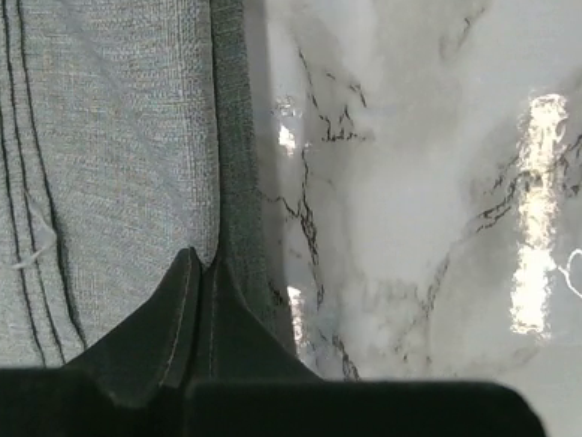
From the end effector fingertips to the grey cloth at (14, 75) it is 0.089 m.
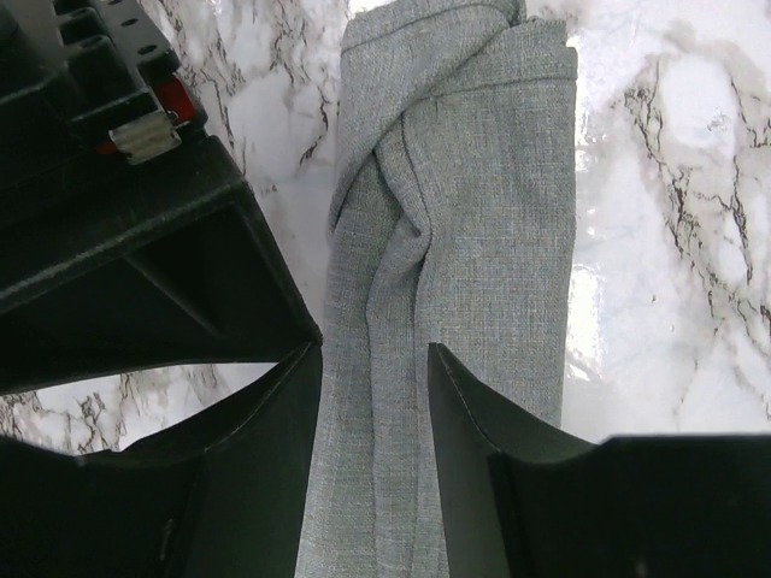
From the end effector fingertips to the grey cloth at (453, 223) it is 0.055 m.
